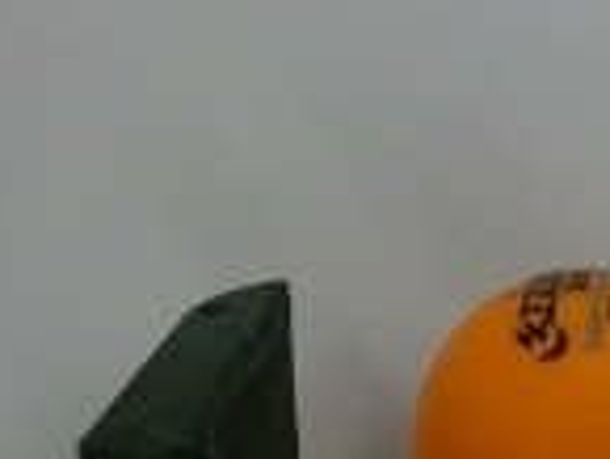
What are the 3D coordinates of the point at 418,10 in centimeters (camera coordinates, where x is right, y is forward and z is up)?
(2.0, 16.2, 3.8)

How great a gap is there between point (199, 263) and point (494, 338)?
2.36 inches

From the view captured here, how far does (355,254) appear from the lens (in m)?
0.138

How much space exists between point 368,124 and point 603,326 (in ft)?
0.234

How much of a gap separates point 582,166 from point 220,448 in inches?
3.58

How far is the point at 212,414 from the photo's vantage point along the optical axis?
0.072 meters

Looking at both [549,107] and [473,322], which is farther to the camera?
[549,107]

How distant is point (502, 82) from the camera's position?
152 mm

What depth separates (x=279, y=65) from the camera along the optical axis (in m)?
0.158

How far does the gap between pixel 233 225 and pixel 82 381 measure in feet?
0.103

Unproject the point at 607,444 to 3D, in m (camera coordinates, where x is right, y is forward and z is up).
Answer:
(0.029, 0.083, -0.020)

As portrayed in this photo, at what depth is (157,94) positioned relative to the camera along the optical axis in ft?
0.514

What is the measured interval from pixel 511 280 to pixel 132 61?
0.074m

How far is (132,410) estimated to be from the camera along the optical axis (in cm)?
7.3

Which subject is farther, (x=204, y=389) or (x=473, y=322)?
(x=473, y=322)

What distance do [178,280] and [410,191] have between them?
0.037 metres

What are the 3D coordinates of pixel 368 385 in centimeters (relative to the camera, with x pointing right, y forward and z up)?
(0.9, 12.7, -2.2)

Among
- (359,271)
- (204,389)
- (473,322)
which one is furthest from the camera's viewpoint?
(359,271)

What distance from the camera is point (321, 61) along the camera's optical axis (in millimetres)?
158

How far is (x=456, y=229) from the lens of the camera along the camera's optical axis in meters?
0.138

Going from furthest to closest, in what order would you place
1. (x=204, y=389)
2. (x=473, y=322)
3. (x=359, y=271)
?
1. (x=359, y=271)
2. (x=473, y=322)
3. (x=204, y=389)

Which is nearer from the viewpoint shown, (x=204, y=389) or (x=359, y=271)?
(x=204, y=389)

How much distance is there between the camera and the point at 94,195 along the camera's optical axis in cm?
14.8
